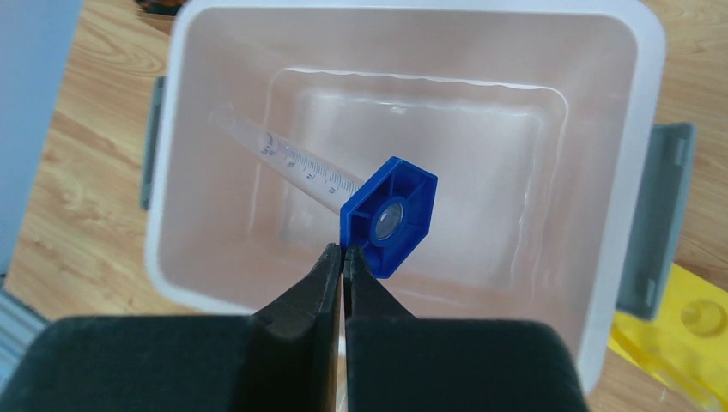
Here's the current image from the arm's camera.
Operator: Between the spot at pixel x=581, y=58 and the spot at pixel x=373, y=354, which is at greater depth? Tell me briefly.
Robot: The spot at pixel x=581, y=58, by depth.
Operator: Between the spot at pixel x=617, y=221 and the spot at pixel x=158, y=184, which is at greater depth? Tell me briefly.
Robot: The spot at pixel x=158, y=184, by depth.
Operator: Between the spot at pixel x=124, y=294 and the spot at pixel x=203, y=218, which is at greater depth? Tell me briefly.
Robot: The spot at pixel x=124, y=294, by depth.
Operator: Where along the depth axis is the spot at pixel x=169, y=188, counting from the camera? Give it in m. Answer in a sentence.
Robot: It's about 0.259 m away.
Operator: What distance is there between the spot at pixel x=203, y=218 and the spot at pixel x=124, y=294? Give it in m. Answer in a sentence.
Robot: They're about 0.254 m apart.
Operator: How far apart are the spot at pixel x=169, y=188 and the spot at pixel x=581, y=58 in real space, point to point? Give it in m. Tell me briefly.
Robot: Straight line: 0.280 m.
